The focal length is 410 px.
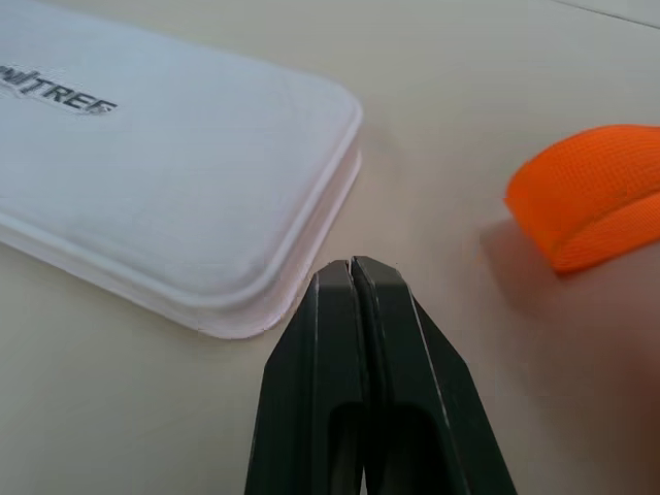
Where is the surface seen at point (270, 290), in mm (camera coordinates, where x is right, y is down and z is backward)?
(-14, 11, -106)

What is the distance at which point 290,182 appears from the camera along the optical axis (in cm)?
12.2

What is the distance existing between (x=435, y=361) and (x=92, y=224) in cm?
9.6

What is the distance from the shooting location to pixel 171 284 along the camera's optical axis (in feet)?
0.329

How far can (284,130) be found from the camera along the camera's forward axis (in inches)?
5.34

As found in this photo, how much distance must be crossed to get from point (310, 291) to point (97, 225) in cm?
6.9

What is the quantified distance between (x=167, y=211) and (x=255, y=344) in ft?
0.146

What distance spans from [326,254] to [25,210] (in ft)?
0.294

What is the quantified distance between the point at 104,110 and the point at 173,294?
8.2 centimetres

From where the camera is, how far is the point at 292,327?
0.072 meters

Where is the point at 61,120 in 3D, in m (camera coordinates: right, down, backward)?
(-0.090, -0.043, -0.137)

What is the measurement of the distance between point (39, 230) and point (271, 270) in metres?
0.066

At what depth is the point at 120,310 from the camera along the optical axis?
0.397ft

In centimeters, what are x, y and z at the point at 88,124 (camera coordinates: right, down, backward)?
(-8.0, -4.1, -13.6)

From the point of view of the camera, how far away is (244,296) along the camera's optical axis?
3.97 inches

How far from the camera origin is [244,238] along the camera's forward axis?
0.108 m

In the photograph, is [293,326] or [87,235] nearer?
[293,326]

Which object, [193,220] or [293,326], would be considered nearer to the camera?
[293,326]

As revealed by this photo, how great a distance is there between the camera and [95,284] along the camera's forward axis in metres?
0.120

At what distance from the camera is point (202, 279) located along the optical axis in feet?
0.330

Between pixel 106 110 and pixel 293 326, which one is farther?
pixel 106 110
